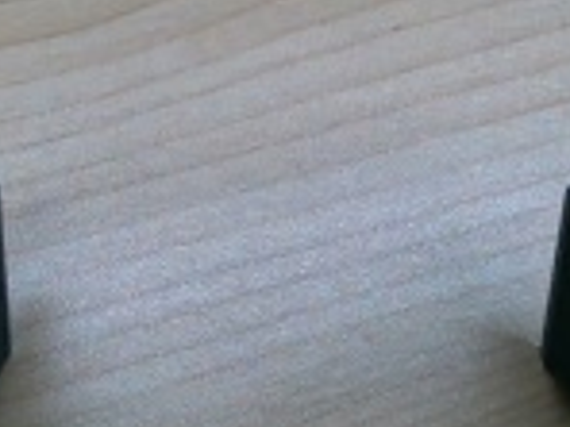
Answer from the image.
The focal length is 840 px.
<question>Does point column 290, row 86 fall at a range of less than 20cm from the camera?</question>
<answer>Yep</answer>
<question>Estimate the camera's range to point column 32, row 309. Use cm. Tell me briefly.</question>
<answer>Relative to the camera, point column 32, row 309 sits at a depth of 10.7cm.</answer>
<question>Between point column 491, row 382 and point column 529, row 248, what's the distance, in cm? Tell me briefly.</question>
<answer>The direct distance between point column 491, row 382 and point column 529, row 248 works out to 2.1cm.</answer>
